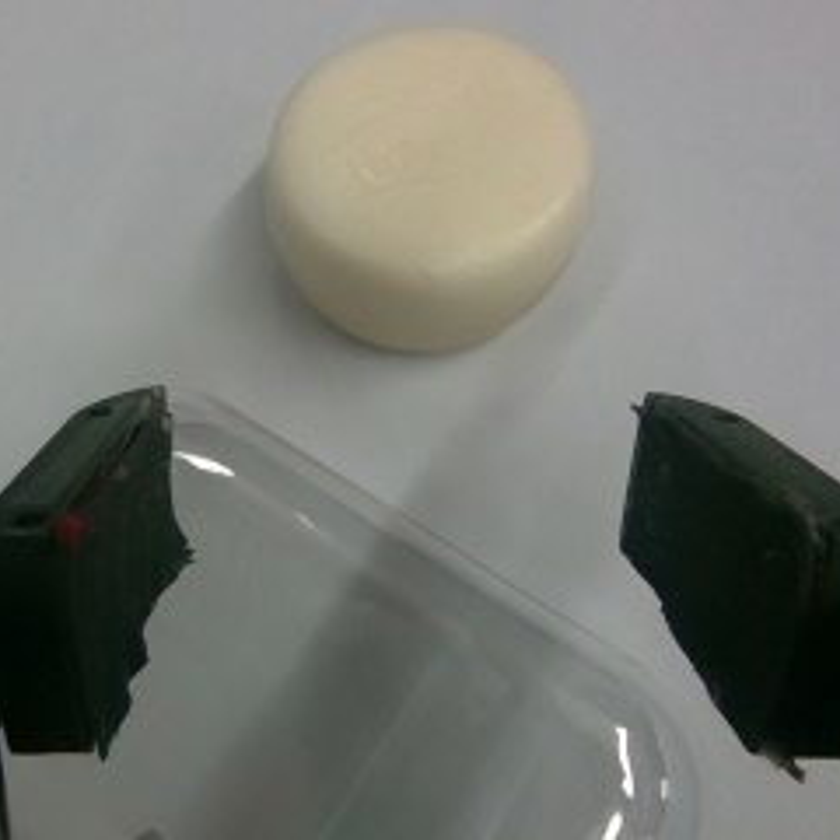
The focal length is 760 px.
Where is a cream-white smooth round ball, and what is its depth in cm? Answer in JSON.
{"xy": [432, 152], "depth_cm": 14.6}
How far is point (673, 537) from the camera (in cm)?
8.9
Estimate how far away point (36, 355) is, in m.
0.18
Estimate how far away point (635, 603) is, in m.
0.15
